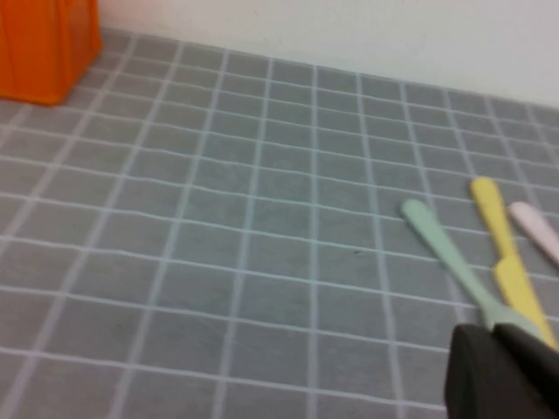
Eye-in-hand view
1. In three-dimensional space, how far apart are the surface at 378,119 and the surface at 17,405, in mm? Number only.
427
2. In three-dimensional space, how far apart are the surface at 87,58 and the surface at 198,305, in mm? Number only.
309
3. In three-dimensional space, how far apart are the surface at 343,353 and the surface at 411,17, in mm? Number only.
411
